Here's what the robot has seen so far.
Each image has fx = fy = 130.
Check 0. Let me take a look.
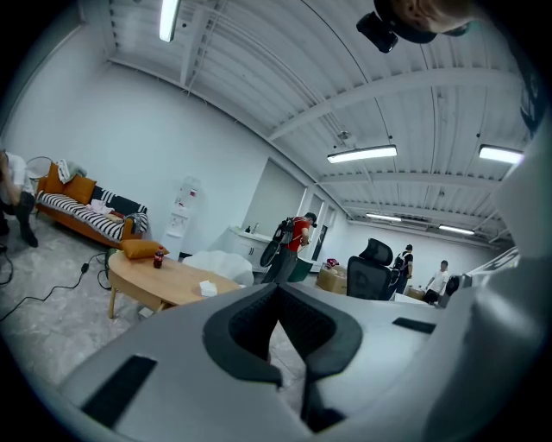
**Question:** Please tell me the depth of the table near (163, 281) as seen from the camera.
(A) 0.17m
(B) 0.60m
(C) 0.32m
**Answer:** (B)

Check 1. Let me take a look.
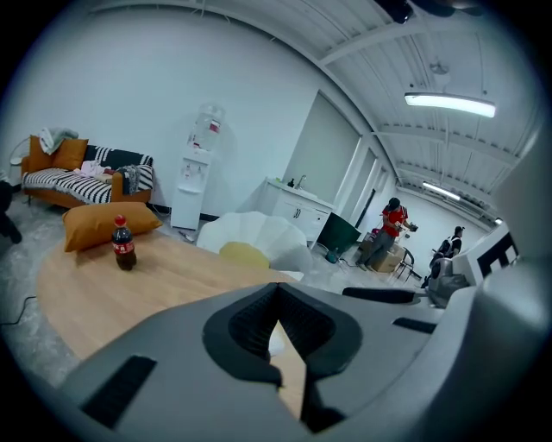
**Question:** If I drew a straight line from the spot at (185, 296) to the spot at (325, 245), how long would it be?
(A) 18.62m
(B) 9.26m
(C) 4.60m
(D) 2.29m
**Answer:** (D)

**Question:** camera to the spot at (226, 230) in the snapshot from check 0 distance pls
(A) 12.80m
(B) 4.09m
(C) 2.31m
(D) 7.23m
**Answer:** (C)

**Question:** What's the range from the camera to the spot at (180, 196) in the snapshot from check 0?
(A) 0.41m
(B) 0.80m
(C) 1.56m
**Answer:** (C)

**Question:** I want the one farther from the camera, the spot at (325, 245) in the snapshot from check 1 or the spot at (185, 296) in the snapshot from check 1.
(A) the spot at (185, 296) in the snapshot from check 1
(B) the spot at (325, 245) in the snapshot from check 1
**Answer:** (B)

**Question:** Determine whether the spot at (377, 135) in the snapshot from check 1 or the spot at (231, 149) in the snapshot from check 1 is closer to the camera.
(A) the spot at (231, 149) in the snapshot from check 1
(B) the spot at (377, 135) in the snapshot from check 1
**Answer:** (A)

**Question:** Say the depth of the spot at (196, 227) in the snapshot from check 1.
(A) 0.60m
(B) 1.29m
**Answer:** (B)

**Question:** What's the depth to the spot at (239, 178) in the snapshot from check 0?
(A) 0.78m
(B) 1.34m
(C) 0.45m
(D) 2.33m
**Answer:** (D)

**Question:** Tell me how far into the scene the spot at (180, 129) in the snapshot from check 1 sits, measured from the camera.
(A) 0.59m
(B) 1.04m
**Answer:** (B)

